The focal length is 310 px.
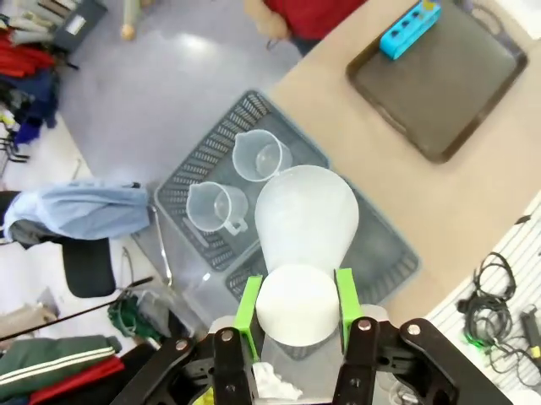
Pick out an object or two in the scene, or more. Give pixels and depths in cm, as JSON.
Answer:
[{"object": "clamped conical flask", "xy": [305, 223], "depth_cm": 17.1}, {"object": "grey basket", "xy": [385, 254], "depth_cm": 60.3}]

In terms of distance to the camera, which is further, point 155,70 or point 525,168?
point 155,70

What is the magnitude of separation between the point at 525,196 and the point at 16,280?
4.05 m

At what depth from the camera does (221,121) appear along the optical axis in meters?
0.57

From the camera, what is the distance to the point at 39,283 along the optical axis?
2338 mm

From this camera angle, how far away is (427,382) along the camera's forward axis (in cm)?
8.4

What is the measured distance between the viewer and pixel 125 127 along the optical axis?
1.93 meters

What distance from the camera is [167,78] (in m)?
1.83

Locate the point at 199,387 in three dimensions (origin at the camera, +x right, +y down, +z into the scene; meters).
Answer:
(-0.027, 0.068, 0.099)

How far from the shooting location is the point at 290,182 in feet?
0.68

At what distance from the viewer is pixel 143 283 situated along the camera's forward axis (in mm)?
1806

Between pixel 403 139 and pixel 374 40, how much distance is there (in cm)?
22.3

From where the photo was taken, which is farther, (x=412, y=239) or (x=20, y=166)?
(x=20, y=166)

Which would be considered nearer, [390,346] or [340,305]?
[390,346]

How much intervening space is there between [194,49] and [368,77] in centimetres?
156.6

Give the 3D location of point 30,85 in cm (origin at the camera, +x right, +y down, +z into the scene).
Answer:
(-193.2, -97.4, 175.1)

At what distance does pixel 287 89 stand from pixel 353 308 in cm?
62.0

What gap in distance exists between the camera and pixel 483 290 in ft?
2.17
